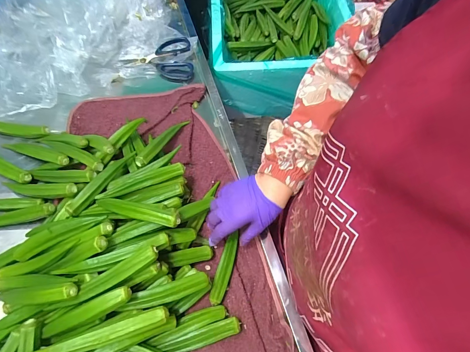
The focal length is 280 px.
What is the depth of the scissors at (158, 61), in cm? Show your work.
Opposite edges: (119, 62), (192, 62)
Physical span across the view ≈ 16.5 cm
Span in the image = 192 - 119 = 73 px
Distance from the camera = focal length × physical span / span in the image = 280 × 16.5 / 73 = 63.3 cm
